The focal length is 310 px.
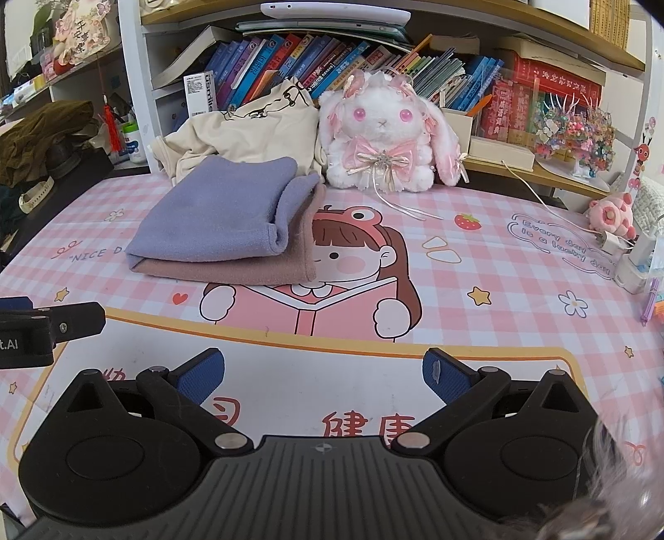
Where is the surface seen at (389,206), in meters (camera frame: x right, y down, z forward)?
(0.078, -0.085, 0.405)

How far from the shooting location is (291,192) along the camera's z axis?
33.0cm

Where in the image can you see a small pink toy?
(615,214)

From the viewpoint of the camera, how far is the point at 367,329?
0.254 meters

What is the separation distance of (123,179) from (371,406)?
0.650m

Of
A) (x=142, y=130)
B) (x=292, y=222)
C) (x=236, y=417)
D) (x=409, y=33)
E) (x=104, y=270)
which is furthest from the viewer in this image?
(x=142, y=130)

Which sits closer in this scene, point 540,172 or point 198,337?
point 198,337

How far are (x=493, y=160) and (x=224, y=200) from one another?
1.399ft

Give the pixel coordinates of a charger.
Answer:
(611, 241)

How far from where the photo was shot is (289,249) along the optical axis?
0.268 metres

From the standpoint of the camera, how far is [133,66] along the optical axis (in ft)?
1.270

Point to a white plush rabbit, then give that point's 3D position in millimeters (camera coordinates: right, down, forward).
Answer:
(386,141), at (73, -170, 383)

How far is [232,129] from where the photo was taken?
457 millimetres

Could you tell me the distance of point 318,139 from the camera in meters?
0.428

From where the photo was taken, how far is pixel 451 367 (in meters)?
0.105

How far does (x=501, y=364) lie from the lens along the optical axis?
0.222 metres

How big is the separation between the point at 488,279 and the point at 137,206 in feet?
1.702

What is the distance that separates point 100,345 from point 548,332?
1.415 ft

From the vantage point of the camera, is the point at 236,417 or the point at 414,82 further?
the point at 414,82

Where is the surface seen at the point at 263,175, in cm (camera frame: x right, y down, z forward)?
(-8.7, -12.2, 38.0)
